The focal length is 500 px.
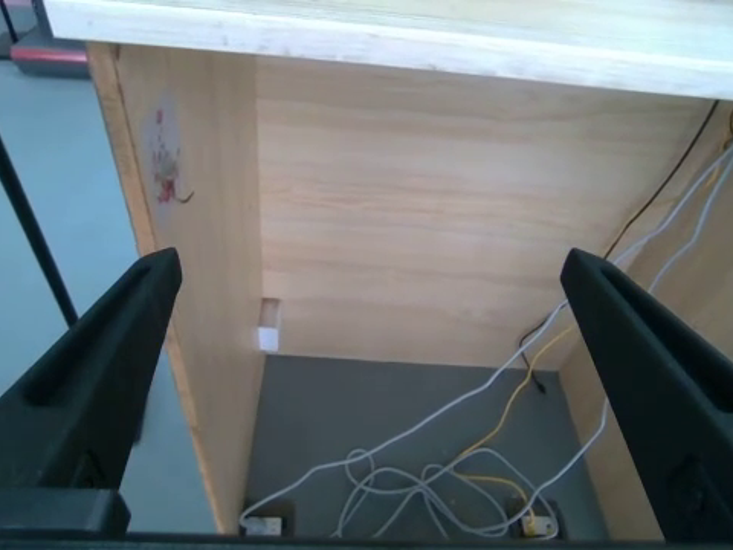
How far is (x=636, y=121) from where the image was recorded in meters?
0.817

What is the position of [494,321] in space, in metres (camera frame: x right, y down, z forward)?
(0.285, 0.106, 1.148)

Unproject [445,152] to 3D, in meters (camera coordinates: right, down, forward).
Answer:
(0.129, -0.198, 0.836)

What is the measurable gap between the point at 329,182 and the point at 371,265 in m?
0.212

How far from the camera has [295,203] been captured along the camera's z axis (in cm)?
89.0

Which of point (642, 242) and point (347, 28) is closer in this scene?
point (347, 28)

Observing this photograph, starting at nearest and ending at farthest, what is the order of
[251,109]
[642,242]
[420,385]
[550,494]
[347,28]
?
[347,28], [251,109], [642,242], [550,494], [420,385]

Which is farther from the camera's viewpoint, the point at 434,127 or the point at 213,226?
the point at 434,127

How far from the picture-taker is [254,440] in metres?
1.066

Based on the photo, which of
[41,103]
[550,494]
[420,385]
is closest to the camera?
[550,494]

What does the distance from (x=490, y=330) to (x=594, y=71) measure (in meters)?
0.977

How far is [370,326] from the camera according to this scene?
1.140 metres

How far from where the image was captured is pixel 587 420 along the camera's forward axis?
114.6 cm

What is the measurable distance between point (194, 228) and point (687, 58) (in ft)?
1.196

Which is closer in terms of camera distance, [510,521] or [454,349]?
[510,521]

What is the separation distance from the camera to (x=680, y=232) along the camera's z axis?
2.992 ft

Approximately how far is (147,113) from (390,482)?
36.66 inches

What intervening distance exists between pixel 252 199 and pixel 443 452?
0.691 meters

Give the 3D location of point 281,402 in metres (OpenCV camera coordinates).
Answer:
(-0.189, 0.289, 1.133)

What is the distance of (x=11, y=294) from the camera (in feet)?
4.420

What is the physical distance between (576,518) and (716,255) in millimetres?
588

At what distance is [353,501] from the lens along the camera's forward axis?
1015 millimetres

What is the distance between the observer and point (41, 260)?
2.597 ft
